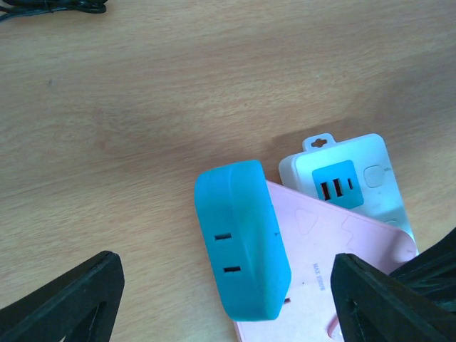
**Imagine looking back at the camera from the far side of the scene. Would the plug at (235, 210) be on your right or left compared to the white charger at (349, 174)?**
Right

**With view-space z negative in front of the camera, would the white charger at (349, 174) or the plug at (235, 210) have a z of greater magnitude? Answer the white charger at (349, 174) or the plug at (235, 210).**
The white charger

**To stretch a string straight from the camera to one object, which needs the shorter string, the plug at (235, 210) or the white charger at (349, 174)?**
The plug

**Which side of the white charger at (349, 174) needs a block so the plug at (235, 210) can't slide sideways into it, right or left, from the camera's view?**
Left

